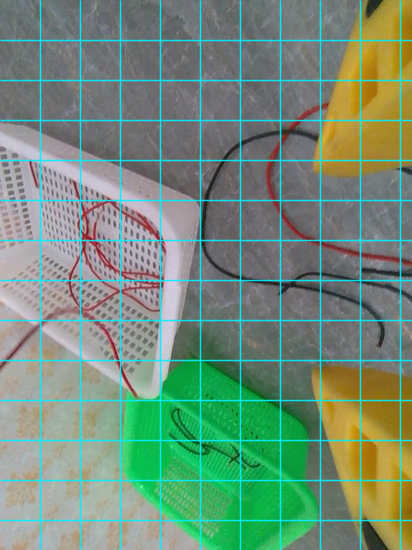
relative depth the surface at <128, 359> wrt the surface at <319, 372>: 34.2 cm.
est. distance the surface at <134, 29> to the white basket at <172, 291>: 23.9 cm.
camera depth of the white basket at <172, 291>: 28.5 cm.
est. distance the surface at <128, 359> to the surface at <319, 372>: 37.5 cm.
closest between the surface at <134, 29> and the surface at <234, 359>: The surface at <134, 29>.
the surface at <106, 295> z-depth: 49.3 cm.
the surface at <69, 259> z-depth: 52.4 cm.
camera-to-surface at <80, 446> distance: 58.5 cm.
